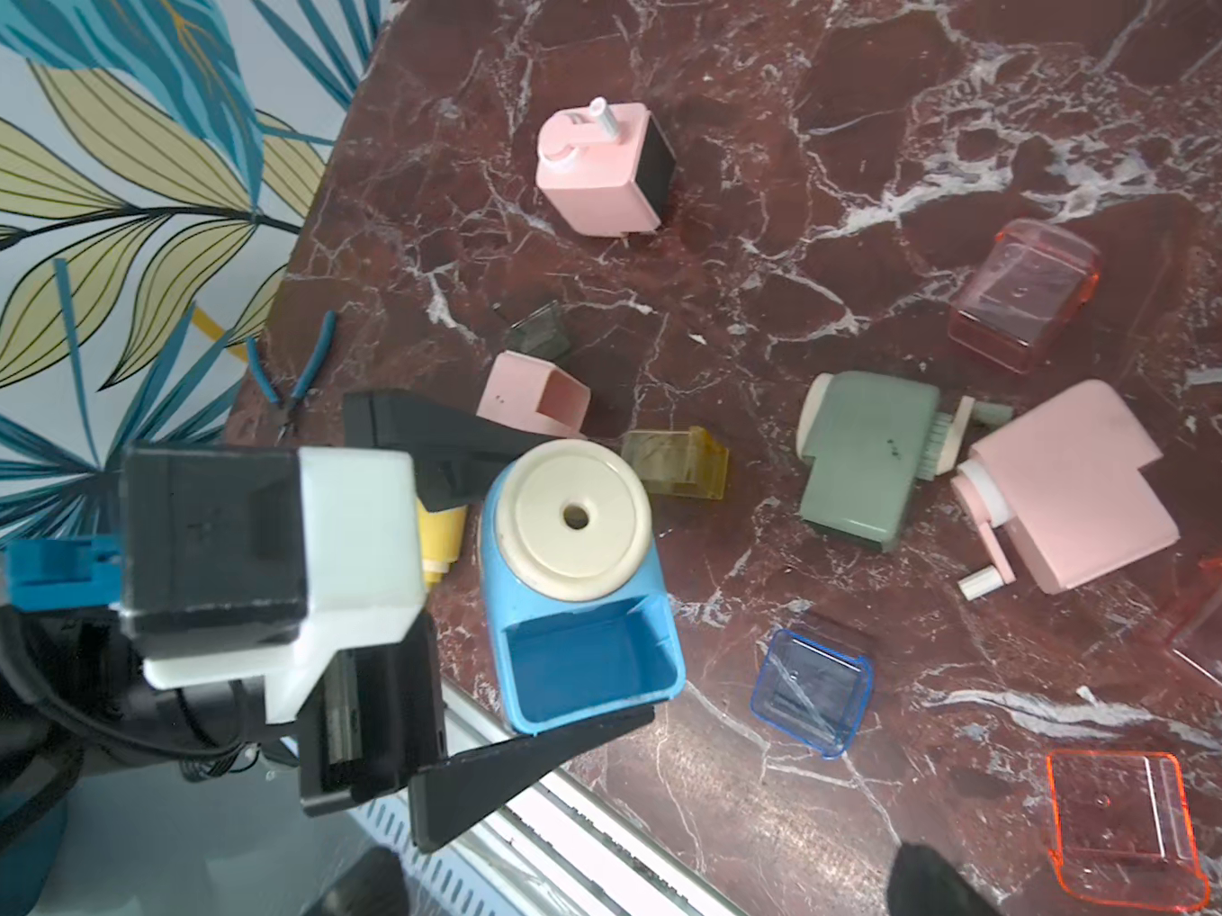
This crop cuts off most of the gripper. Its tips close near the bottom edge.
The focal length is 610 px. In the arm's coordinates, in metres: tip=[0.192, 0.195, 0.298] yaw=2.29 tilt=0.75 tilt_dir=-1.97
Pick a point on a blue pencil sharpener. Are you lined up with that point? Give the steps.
Blue pencil sharpener: pixel (572, 587)
Spot straight below the gripper: (834, 719)
Offset right in the image ≈ -0.051 m
Offset up in the image ≈ 0.051 m
Image right, in the arm's axes = (cos(yaw), sin(yaw)) = (cos(2.29), sin(2.29)) = (-0.659, 0.752)
Image up, in the arm's axes = (-sin(yaw), cos(yaw)) = (-0.752, -0.659)
Move = offset right × image right + offset up × image up = -0.051 × (-0.659, 0.752) + 0.051 × (-0.752, -0.659) = (-0.005, -0.072) m
Target = tip + move = (0.192, 0.195) + (-0.005, -0.072) = (0.187, 0.123) m
Length of the move = √((-0.005)² + (-0.072)²) = 0.072 m
Lined up (within 0.02 m)? 0.072 ≥ 0.02, so no
